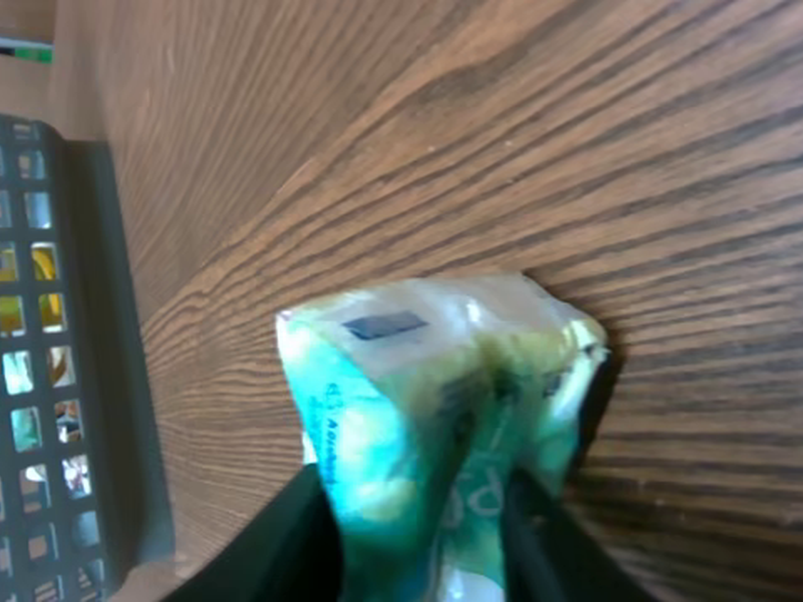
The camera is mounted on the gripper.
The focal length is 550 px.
What is the up/down distance the TCP must travel in the tool frame to align with the teal packet? 1.2 inches up
